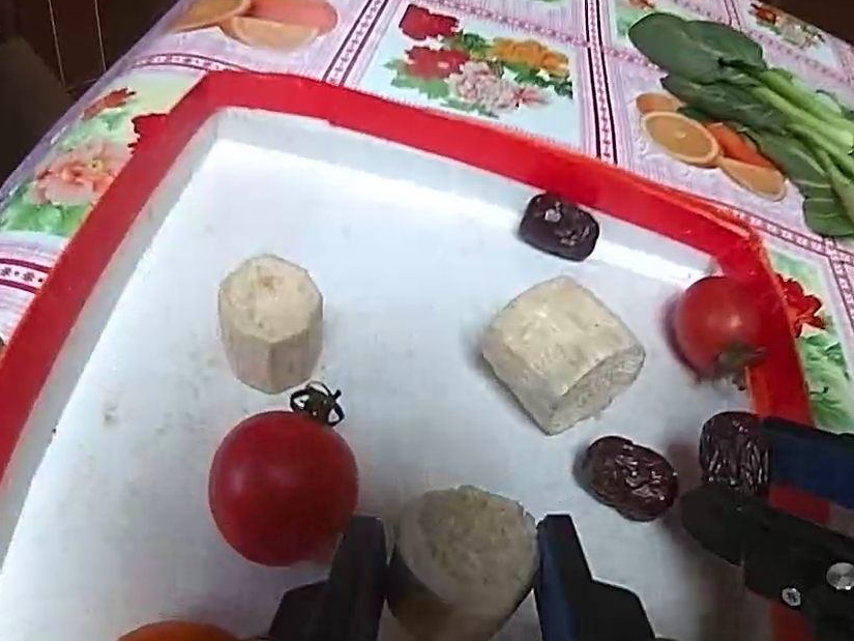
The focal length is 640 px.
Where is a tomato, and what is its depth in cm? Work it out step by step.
Location: (284, 486)
Edge pixels: (262, 413), (303, 561)
Span in pixels = √((303 − 262)² + (561 − 413)²) = 154 px
Real span ≈ 3.2 cm
Depth = focal length × real span ÷ span in pixels = 640 × 3.2 ÷ 154 = 13.3 cm
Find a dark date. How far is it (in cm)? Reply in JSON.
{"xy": [628, 476], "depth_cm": 15.4}
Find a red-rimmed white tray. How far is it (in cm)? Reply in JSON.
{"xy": [70, 527], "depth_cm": 12.7}
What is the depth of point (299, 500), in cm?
12.2
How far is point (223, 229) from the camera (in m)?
0.185
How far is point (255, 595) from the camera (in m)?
0.131
